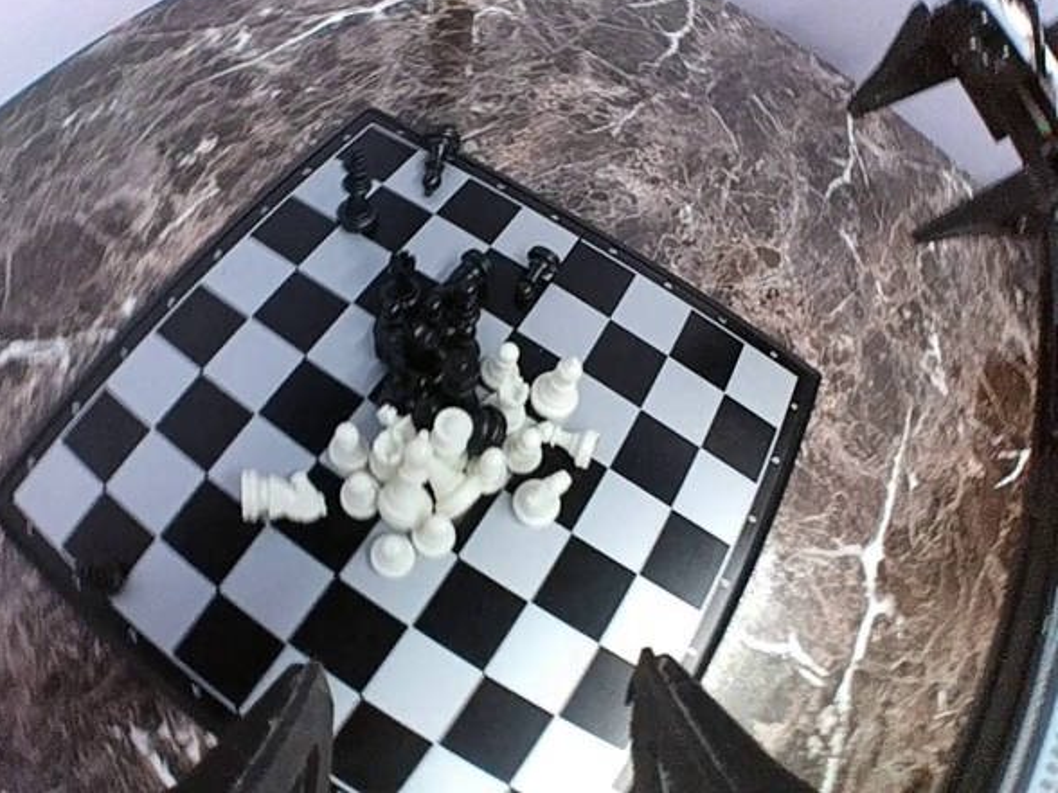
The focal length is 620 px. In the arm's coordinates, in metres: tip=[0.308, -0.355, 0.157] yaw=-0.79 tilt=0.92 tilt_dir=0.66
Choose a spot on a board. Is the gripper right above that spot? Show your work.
Board: pixel (479, 668)
Spot straight below the gripper: (428, 678)
Offset right in the picture ~ 0.018 m
Offset up in the picture ~ 0.004 m
Picture right, in the arm's axes = (cos(yaw), sin(yaw)) = (cos(-0.79), sin(-0.79)) = (0.704, -0.710)
Picture up, in the arm's axes = (-sin(yaw), cos(yaw)) = (0.710, 0.704)
Move = offset right * picture right + offset up * picture up = 0.018 * (0.704, -0.710) + 0.004 * (0.710, 0.704) = (0.016, -0.010) m
New position = tip + move = (0.308, -0.355) + (0.016, -0.010) = (0.324, -0.365) m
Distance to move = sqrt(0.016**2 + (-0.010)**2) = 0.019 m
Lined up (within 0.02 m)? 0.019 < 0.02, so yes
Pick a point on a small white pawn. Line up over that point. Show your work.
Small white pawn: pixel (393, 551)
Spot straight below the gripper: (428, 678)
Offset right in the picture ~ -0.014 m
Offset up in the picture ~ 0.046 m
Picture right, in the arm's axes = (cos(yaw), sin(yaw)) = (cos(-0.79), sin(-0.79)) = (0.704, -0.710)
Picture up, in the arm's axes = (-sin(yaw), cos(yaw)) = (0.710, 0.704)
Move = offset right * picture right + offset up * picture up = -0.014 * (0.704, -0.710) + 0.046 * (0.710, 0.704) = (0.023, 0.042) m
New position = tip + move = (0.308, -0.355) + (0.023, 0.042) = (0.331, -0.313) m
Distance to move = sqrt(0.023**2 + 0.042**2) = 0.048 m
Already lined up (within 0.02 m)? 0.048 >= 0.02, so no
